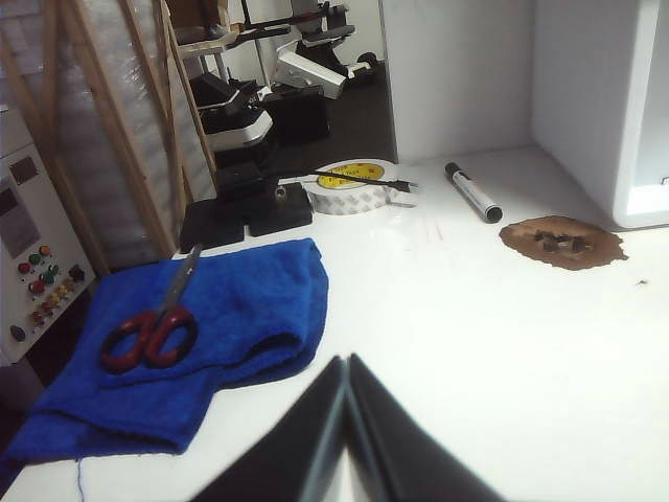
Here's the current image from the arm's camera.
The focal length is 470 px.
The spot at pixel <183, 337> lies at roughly 15 inches from the camera.
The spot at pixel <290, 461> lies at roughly 3 inches from the camera.
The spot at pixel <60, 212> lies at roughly 66 inches from the camera.
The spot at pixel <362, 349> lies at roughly 14 inches from the camera.
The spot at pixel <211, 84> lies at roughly 107 inches from the camera.
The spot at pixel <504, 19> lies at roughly 23 inches from the camera.
